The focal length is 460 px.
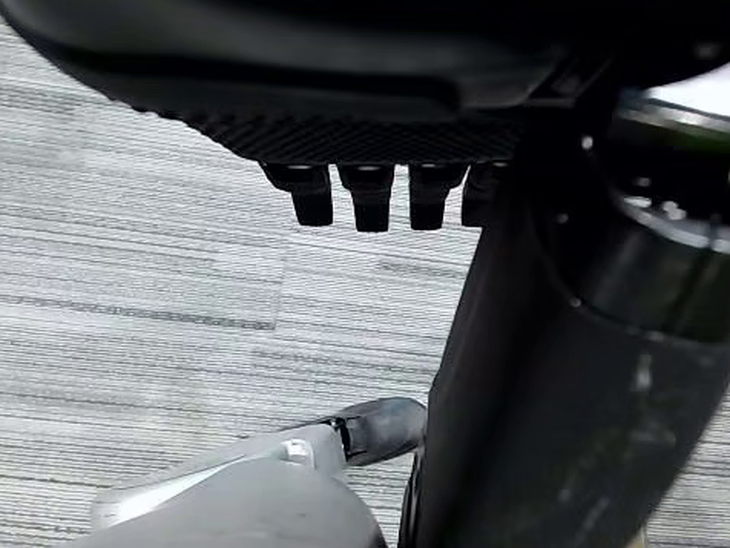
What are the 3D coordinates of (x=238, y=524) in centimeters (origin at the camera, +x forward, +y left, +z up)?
(9.9, 2.6, -5.2)

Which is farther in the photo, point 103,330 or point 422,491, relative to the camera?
point 103,330

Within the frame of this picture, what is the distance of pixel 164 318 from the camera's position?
609 mm

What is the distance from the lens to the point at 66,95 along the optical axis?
70.3 centimetres

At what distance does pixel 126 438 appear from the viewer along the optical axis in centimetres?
56.4

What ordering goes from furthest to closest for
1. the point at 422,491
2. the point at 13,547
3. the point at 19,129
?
the point at 19,129
the point at 13,547
the point at 422,491

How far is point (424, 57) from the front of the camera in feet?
0.161

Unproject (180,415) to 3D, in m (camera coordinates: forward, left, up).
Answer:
(0.572, 0.218, -0.168)

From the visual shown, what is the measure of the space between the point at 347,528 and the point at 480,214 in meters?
0.085

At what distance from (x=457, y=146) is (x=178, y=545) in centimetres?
8.2

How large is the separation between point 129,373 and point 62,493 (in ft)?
0.468

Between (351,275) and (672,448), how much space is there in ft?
1.917

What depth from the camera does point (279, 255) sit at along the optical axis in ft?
2.094

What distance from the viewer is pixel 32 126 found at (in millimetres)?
686

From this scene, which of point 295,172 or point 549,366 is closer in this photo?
point 549,366

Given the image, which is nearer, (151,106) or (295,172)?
(151,106)

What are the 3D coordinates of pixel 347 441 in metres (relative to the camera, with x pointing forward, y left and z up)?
(0.524, 0.019, -0.188)

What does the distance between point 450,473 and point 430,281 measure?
0.572m

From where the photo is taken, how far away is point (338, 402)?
1.895 ft

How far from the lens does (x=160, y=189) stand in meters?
0.663

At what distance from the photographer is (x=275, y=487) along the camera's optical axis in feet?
0.513

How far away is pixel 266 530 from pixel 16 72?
0.845m

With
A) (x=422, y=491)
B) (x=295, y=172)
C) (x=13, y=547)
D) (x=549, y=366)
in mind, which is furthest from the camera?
(x=13, y=547)
